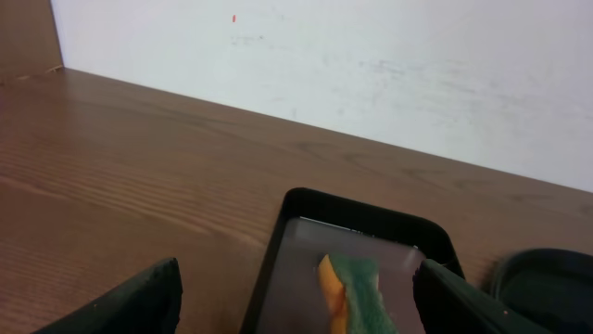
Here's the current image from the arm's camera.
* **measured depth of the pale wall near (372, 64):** 534 millimetres
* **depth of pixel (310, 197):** 352 millimetres
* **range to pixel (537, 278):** 355 millimetres
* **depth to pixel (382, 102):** 566 millimetres
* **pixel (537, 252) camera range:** 371 millimetres
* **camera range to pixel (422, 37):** 502 millimetres
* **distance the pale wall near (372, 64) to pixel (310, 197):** 306 millimetres
